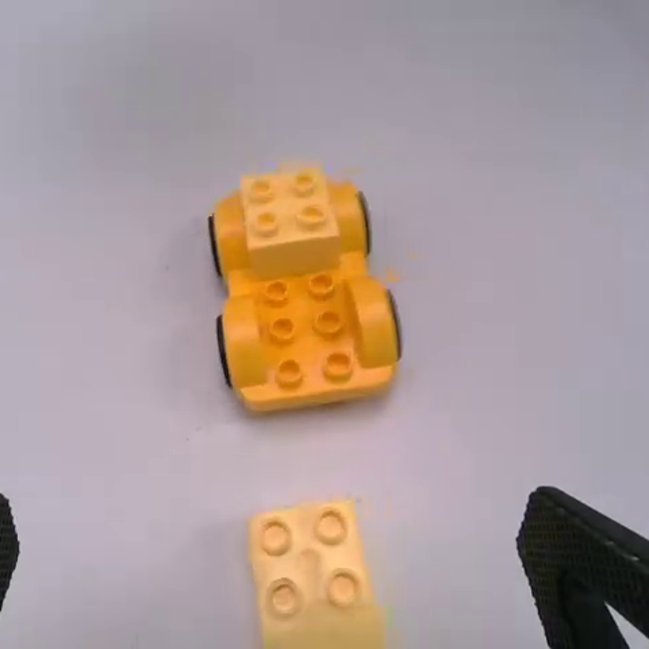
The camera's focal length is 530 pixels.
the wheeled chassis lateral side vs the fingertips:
right
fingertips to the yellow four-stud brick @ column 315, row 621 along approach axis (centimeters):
2.0
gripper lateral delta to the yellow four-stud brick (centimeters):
right: 1.2
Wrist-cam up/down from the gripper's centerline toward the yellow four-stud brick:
down
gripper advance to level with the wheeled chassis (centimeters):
9.6
